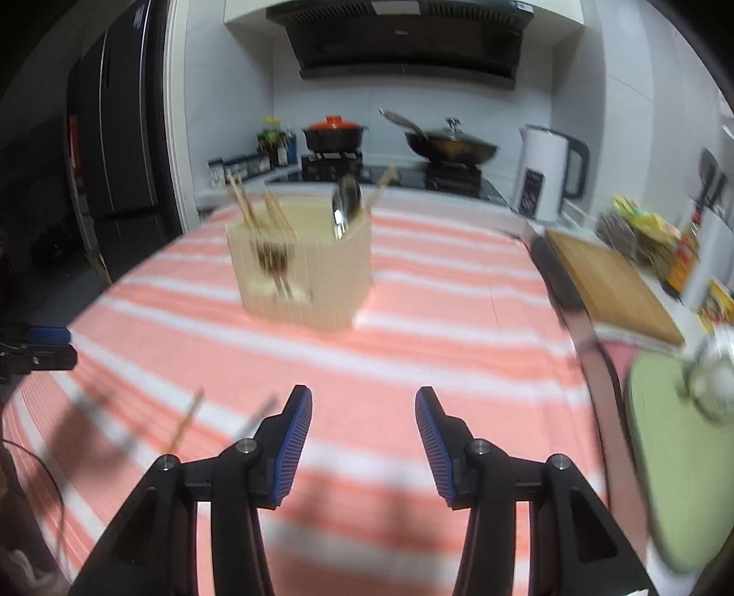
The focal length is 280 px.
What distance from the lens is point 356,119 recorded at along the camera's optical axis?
1.04 m

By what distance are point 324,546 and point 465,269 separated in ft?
1.52

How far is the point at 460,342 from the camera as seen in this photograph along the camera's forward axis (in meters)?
0.33

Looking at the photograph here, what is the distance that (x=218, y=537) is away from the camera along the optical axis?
0.04 metres

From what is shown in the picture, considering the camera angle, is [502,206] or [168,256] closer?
[168,256]

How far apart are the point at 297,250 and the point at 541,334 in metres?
0.33

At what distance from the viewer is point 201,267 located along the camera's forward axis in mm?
489

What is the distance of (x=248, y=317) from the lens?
369mm

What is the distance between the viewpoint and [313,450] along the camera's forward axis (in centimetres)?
22.7

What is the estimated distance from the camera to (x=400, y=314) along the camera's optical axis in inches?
14.78

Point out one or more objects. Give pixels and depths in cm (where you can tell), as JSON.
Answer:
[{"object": "green mat", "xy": [670, 458]}, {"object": "holder", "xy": [302, 271], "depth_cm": 29.6}, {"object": "chopstick", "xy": [185, 420], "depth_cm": 23.6}, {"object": "dark fridge", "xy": [114, 137]}]

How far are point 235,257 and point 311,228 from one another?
0.13 m

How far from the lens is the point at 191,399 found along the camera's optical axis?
25.8 centimetres

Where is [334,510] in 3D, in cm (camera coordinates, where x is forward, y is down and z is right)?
(18.4, 15.2, -2.2)

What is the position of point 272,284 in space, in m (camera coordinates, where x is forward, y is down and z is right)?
(0.321, -0.039, -0.107)

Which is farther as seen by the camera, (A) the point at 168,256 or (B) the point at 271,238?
(A) the point at 168,256

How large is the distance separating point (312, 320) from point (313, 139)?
2.697 feet

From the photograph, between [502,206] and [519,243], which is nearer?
[519,243]
